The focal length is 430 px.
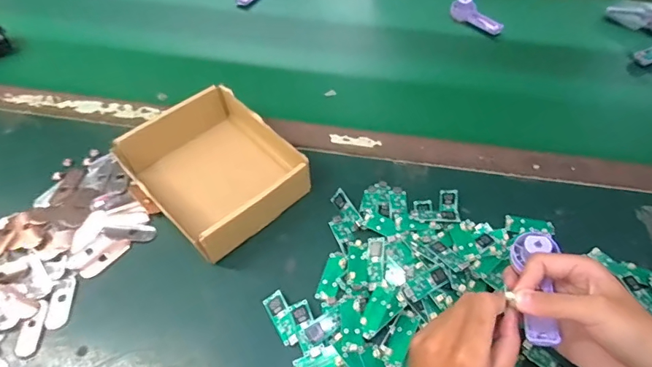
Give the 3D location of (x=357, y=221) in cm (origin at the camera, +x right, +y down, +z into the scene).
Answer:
(3.5, 4.0, 45.9)

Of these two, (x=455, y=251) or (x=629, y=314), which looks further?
(x=455, y=251)

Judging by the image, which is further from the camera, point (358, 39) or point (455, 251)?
point (358, 39)

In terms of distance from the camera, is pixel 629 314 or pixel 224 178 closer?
pixel 629 314

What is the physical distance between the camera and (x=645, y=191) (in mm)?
457

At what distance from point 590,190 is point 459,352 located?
0.993 ft

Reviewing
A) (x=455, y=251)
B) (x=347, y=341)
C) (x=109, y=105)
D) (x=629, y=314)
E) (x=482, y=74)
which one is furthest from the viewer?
(x=482, y=74)

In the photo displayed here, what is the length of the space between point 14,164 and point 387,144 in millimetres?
434

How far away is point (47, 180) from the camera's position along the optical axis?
536 mm

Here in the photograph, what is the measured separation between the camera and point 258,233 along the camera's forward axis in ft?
1.546

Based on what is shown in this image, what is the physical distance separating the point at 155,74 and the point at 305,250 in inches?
13.85

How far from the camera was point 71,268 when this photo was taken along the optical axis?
18.21 inches

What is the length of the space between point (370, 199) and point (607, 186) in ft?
0.923

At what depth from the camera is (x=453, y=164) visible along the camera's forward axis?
0.506m

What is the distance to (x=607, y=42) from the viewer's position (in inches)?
24.39

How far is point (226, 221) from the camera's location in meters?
0.423

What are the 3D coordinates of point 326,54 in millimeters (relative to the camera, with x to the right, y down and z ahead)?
(3, -214, 717)

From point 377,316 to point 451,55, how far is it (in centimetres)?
47.9

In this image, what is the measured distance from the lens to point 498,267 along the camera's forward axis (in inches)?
16.04

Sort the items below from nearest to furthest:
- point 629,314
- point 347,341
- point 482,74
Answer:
point 629,314
point 347,341
point 482,74

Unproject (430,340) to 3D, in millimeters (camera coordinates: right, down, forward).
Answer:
(74, 109, 297)

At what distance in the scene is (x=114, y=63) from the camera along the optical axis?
2.144ft

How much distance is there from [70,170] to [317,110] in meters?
0.309
